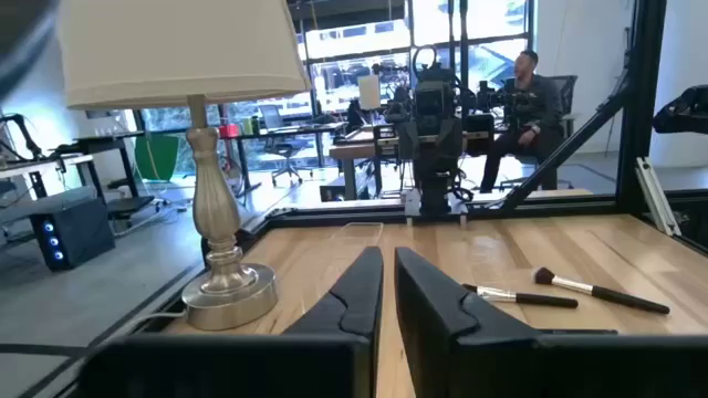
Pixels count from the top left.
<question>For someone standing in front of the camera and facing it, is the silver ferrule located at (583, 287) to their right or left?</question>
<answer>left</answer>
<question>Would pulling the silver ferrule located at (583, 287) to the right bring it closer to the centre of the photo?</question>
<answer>no</answer>
